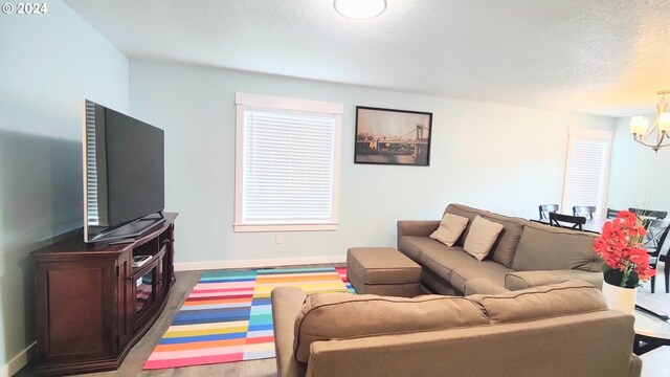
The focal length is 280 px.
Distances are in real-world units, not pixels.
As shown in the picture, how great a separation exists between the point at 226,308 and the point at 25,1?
2566 millimetres

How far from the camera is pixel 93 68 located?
2439 mm

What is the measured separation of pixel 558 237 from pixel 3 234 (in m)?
3.78

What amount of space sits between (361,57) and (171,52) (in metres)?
1.92

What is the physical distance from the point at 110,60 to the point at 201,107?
0.89m

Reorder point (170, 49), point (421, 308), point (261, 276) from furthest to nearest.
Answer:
point (261, 276), point (170, 49), point (421, 308)

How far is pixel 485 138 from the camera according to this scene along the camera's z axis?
4.38 m

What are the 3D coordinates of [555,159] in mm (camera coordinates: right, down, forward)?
(3647, -476, 4703)

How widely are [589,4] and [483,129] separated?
2669 millimetres

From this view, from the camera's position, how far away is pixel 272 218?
3.66 metres

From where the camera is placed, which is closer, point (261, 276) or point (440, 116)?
point (261, 276)

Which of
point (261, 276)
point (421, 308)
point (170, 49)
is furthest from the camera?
point (261, 276)

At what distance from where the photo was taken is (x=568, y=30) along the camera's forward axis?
2.11m

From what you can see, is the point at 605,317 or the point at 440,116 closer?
the point at 605,317

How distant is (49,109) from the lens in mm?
1947

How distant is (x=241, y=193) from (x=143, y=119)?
4.35 feet

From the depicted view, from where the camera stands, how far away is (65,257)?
1673 mm

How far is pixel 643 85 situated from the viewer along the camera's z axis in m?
3.23

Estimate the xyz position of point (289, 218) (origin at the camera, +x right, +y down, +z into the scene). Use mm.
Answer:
(-596, 390, 3717)

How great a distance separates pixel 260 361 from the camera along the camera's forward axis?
6.29 ft

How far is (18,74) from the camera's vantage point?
1693mm

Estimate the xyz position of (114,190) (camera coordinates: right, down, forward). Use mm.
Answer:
(-1484, 11, 1914)

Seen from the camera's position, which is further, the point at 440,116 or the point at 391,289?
the point at 440,116
